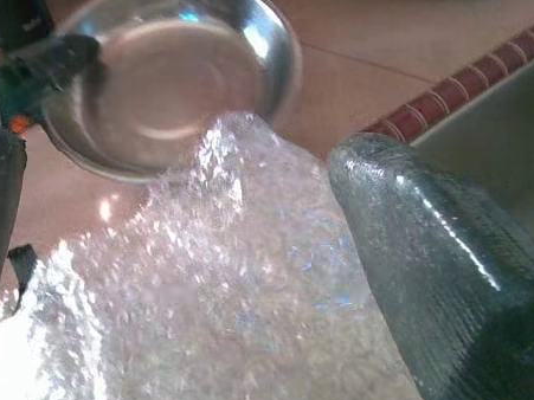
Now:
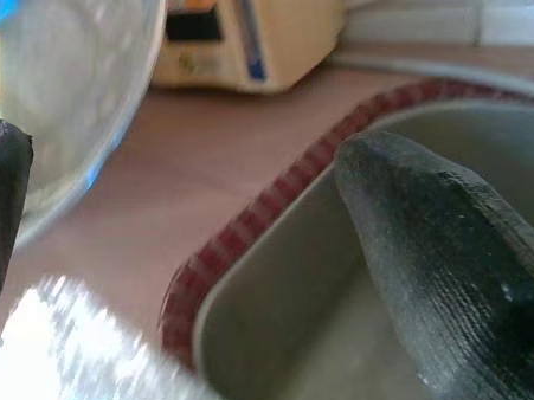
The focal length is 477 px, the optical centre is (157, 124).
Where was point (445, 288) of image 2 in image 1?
on the gripper
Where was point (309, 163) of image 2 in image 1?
[501, 57]
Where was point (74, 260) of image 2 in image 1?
hidden
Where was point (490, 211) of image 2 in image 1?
on the gripper
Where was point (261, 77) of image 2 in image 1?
out of view
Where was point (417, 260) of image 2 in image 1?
on the gripper
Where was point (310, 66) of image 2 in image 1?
out of view
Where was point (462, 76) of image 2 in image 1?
out of view
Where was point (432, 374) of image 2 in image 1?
on the gripper
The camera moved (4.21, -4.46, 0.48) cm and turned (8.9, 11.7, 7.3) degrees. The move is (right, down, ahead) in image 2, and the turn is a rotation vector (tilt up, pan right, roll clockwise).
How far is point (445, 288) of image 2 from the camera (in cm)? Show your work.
In image 1: it moves with the camera, so can't triangulate
Estimated depth ≈ 6.6 cm
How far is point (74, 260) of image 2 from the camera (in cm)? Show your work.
In image 1: hidden, so can't triangulate
Estimated depth ≈ 31.6 cm
